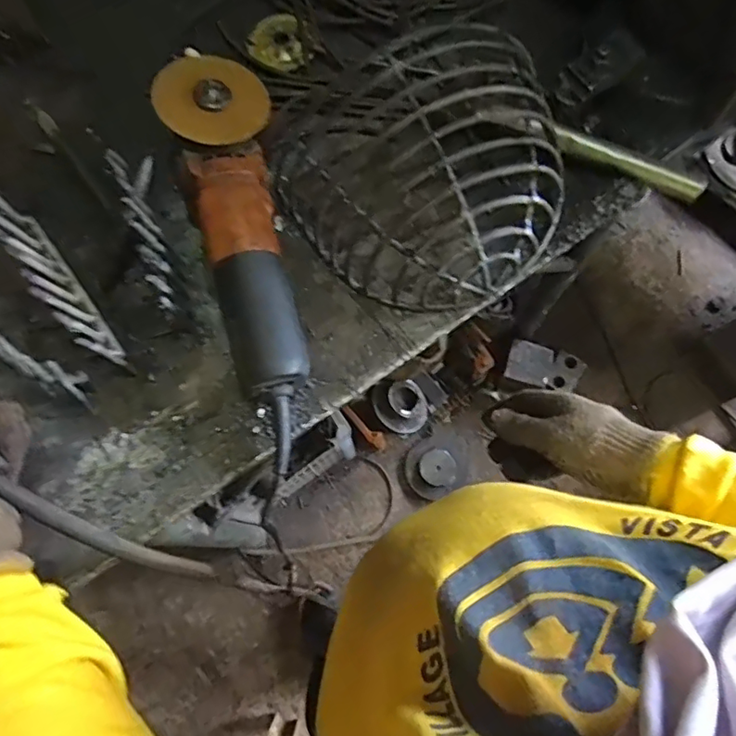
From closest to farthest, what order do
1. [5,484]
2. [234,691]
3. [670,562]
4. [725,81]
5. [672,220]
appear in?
[670,562] < [5,484] < [725,81] < [234,691] < [672,220]

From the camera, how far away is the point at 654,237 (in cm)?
145.4

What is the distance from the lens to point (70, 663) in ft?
1.019

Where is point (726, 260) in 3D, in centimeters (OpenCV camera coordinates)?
(93.9, -28.3, 144.2)

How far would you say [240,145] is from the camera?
0.456 meters

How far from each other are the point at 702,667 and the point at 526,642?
0.103 m

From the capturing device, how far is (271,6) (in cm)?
58.4

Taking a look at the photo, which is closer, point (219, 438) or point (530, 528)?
point (530, 528)

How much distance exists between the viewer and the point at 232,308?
1.411 ft

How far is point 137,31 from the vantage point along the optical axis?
1.910 feet

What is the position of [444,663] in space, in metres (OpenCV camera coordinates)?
(0.037, 0.142, 0.264)

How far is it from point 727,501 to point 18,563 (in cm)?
47.0

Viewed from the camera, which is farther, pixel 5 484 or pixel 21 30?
pixel 21 30

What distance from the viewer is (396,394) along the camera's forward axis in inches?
48.02

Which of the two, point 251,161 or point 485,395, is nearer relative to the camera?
point 251,161

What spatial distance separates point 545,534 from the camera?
12.05 inches

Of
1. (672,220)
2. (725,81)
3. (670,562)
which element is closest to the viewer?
(670,562)

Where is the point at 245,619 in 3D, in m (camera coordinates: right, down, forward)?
(-0.278, 0.570, 1.247)

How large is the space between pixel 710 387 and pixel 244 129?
1273 mm

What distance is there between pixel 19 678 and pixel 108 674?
0.201 ft

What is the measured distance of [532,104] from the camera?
1.432 ft

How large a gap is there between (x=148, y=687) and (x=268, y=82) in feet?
4.098

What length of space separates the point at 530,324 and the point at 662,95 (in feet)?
2.876
